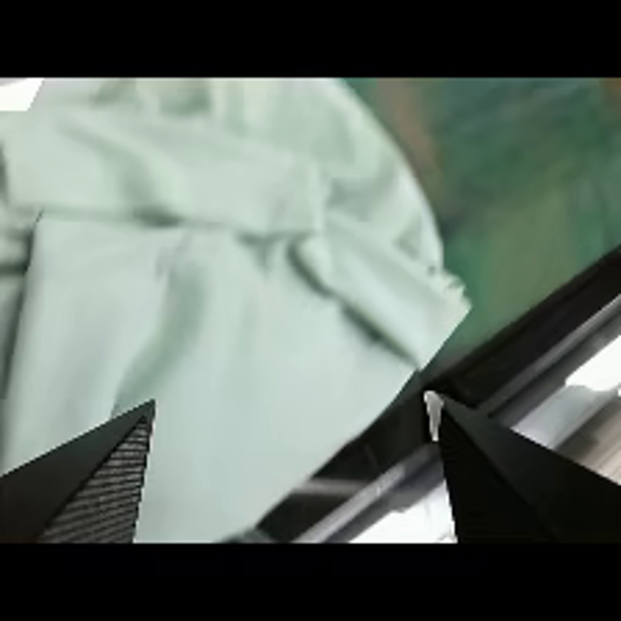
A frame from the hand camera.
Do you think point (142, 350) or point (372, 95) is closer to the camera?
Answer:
point (142, 350)
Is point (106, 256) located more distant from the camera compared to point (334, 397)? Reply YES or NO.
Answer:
NO.
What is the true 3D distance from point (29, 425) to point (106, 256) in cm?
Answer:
10.1
